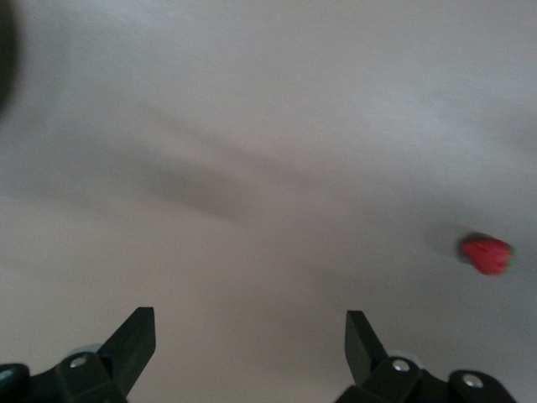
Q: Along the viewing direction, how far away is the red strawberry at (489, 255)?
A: 27 cm
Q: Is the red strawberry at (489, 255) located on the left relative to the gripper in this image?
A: No
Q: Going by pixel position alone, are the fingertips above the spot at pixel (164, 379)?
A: Yes
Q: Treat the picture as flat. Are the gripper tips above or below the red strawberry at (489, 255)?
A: Below
